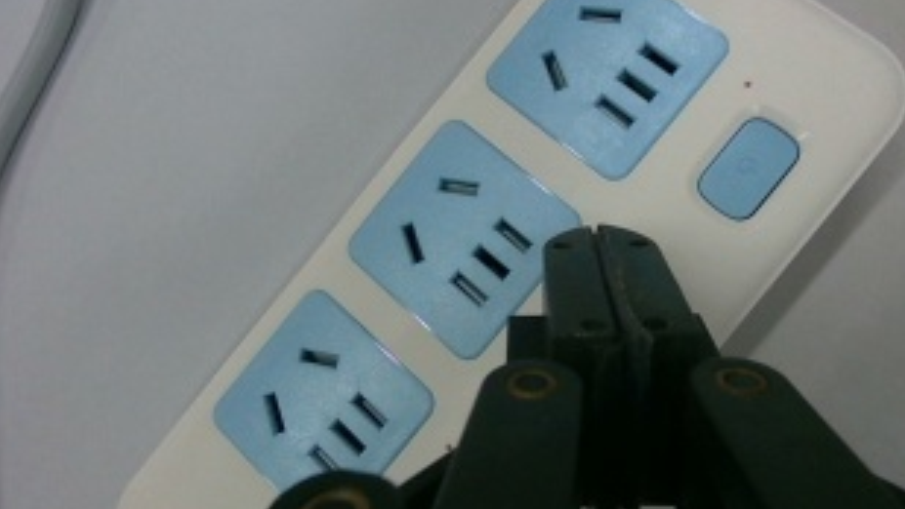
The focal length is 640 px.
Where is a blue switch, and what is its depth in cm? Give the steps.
Pixel: (748, 165)
Edge pixels: (714, 208), (781, 130)
Apparent size = √((781 − 714)² + (208 − 130)²) = 103 px
Physical size ≈ 1.8 cm
Distance = focal length × physical size ÷ apparent size = 640 × 1.8 ÷ 103 = 11.2 cm
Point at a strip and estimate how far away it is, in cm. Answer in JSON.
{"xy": [803, 62], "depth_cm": 11.4}
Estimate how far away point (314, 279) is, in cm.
12.4
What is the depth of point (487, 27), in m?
0.158
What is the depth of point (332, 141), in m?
0.161
